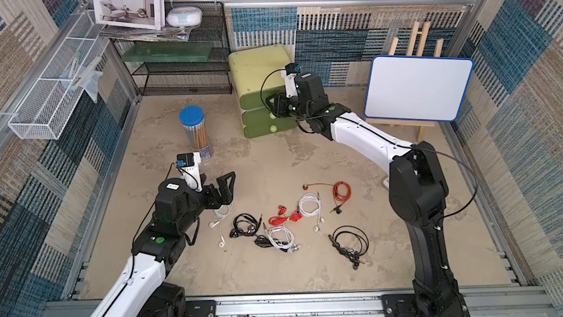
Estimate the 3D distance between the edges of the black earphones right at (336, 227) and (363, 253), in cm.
9.5
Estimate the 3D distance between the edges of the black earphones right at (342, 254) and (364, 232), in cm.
9.3
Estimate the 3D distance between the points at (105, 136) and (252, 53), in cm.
57.3
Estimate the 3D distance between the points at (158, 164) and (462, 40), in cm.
111.4
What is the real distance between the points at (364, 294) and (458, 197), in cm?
42.0
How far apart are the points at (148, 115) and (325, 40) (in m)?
0.700
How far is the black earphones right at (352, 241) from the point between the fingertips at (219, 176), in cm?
40.9
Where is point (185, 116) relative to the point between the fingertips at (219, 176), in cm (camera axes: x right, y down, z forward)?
-11.2, -16.0, 7.2
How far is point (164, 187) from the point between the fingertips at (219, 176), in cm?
21.4
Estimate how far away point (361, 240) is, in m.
0.857
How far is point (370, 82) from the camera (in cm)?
98.2
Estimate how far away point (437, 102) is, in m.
0.985
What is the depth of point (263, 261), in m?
0.835
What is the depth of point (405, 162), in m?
0.549
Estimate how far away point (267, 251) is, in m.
0.854
